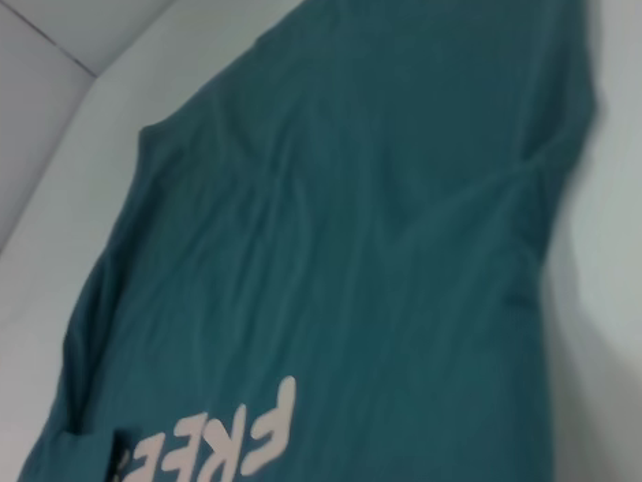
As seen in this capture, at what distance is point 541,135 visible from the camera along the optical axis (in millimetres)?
384

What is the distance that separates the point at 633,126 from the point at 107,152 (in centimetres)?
81.4

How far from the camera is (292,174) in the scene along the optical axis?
0.572m

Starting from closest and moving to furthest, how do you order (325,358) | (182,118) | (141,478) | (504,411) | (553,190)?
(504,411) < (553,190) < (325,358) < (141,478) < (182,118)

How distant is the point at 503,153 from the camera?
0.393 meters

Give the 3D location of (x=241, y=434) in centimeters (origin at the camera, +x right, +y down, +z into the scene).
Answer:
(-4.1, 10.0, 42.5)

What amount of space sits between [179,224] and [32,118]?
752 mm

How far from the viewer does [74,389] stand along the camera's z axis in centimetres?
59.6

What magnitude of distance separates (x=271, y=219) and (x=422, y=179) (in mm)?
152

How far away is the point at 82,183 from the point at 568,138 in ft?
2.655

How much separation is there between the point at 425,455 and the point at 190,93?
67.2 centimetres

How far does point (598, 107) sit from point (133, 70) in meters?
0.974

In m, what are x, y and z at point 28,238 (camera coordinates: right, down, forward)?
(-0.393, -0.004, 1.114)

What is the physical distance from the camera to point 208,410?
0.467 m

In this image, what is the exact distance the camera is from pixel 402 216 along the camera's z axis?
427 mm

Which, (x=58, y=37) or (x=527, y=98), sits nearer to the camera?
(x=527, y=98)

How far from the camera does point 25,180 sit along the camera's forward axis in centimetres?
128.3

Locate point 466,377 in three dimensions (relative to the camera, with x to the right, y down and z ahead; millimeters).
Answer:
(57, 53, 323)

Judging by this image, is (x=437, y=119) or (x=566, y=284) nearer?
(x=566, y=284)

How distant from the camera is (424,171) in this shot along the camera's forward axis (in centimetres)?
43.7

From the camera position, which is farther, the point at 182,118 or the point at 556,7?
the point at 182,118

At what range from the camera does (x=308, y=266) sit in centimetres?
47.6

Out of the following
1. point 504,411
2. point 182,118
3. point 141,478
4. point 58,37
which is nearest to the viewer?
point 504,411
